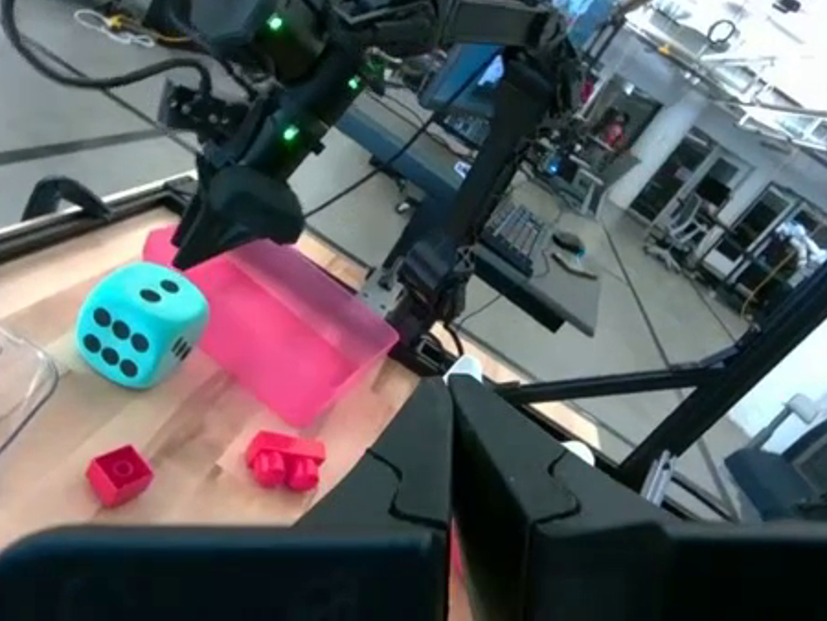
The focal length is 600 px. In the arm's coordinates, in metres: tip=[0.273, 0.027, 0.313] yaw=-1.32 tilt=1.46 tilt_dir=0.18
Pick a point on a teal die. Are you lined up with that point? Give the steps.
Teal die: pixel (144, 309)
Going straight down, the gripper lands: below the image
Offset right in the image ≈ -0.101 m
Offset up in the image ≈ 0.336 m
Image right, in the arm's axes = (cos(yaw), sin(yaw)) = (cos(-1.32), sin(-1.32)) = (0.248, -0.969)
Image up, in the arm's axes = (-sin(yaw), cos(yaw)) = (0.969, 0.248)
Move = offset right × image right + offset up × image up = -0.101 × (0.248, -0.969) + 0.336 × (0.969, 0.248) = (0.301, 0.181) m
Goal = tip + move = (0.273, 0.027) + (0.301, 0.181) = (0.574, 0.208) m
Length of the move = √(0.301² + 0.181²) = 0.351 m
Lined up (within 0.02 m)? 0.351 ≥ 0.02, so no
